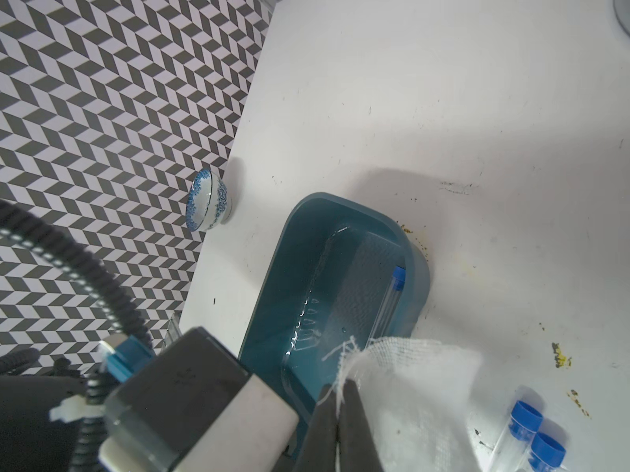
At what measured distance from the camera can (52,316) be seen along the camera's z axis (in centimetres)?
51.1

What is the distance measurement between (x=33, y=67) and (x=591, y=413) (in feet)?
2.40

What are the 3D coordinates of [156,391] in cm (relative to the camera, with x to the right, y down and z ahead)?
(-4.3, 4.0, 7.1)

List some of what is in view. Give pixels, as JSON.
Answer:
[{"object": "white gauze cloth", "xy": [416, 388]}]

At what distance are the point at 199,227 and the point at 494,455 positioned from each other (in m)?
0.47

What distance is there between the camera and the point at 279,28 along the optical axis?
55.6 centimetres

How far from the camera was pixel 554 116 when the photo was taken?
20.3 cm

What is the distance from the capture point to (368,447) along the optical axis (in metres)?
0.06

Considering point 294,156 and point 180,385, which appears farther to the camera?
point 294,156

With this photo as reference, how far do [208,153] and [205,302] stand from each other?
0.31m

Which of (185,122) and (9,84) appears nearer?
(9,84)

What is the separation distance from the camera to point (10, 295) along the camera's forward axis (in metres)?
0.47

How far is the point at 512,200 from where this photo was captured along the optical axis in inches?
8.25

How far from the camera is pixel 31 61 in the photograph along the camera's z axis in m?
0.41

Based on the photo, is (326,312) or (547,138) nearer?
(547,138)

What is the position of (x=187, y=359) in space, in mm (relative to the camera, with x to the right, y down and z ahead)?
(-39, 35, 79)

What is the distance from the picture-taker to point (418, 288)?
0.20 meters
